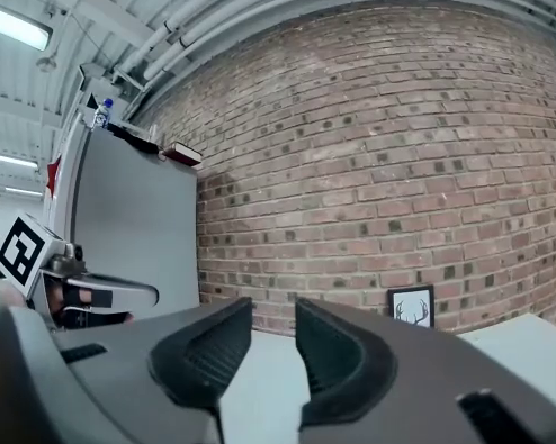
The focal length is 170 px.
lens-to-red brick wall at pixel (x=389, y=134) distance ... 517mm
